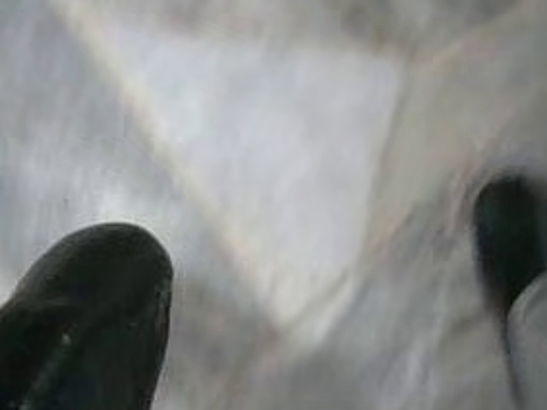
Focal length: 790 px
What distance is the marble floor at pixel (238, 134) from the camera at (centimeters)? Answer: 65.3 cm
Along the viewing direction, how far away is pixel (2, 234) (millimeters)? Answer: 715 mm
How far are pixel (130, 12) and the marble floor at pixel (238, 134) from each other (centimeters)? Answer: 13.6 cm
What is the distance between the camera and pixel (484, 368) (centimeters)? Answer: 60.9 cm
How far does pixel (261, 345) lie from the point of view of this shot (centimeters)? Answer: 65.6 cm
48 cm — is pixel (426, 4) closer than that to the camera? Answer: no
